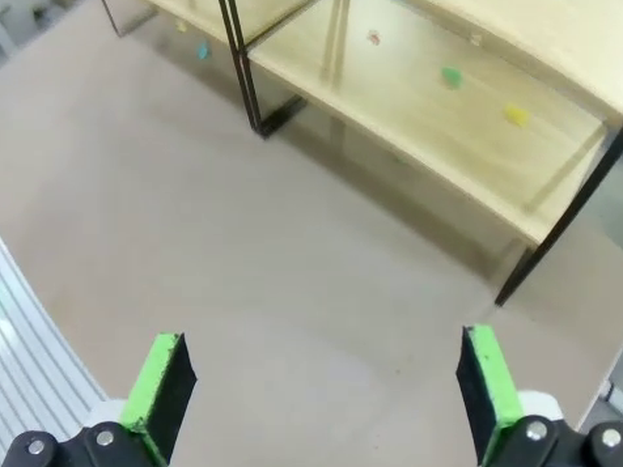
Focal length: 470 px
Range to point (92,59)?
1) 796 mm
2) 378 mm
1
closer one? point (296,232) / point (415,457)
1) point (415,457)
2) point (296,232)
1
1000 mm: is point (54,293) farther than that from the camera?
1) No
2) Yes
1
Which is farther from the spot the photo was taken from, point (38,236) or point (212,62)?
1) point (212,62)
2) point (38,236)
1
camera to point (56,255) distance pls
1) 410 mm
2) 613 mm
2
